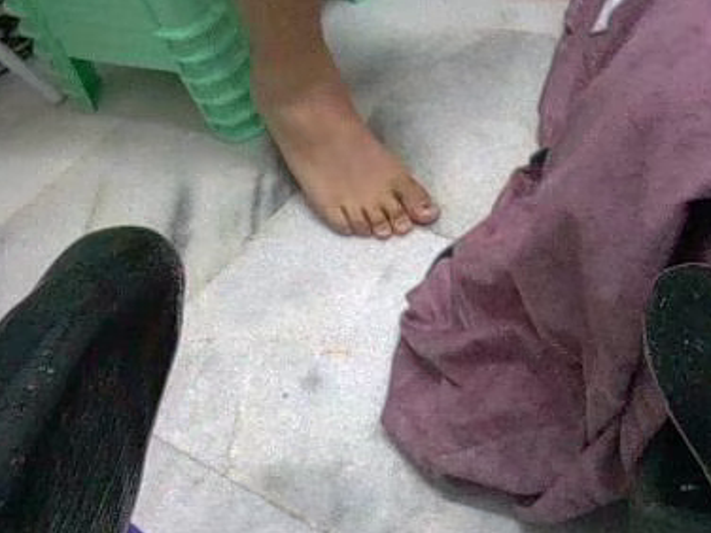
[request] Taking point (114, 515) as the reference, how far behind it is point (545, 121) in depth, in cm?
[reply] 68.7
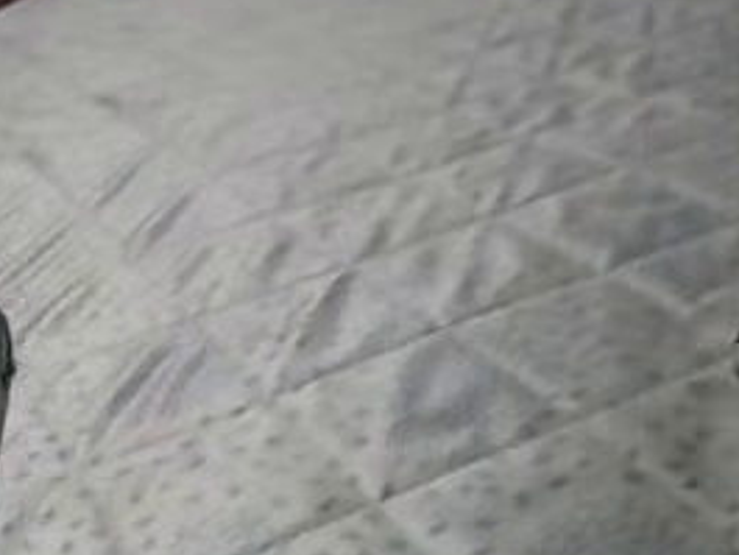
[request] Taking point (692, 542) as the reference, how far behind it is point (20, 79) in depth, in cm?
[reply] 70.9
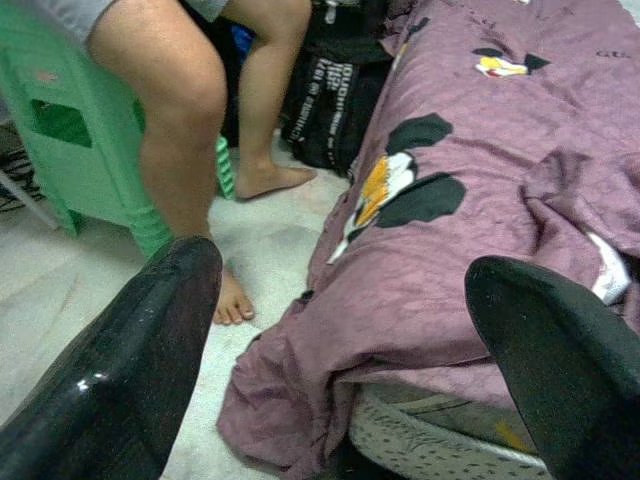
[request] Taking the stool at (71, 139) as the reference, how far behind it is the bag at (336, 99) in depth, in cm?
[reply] 26.7
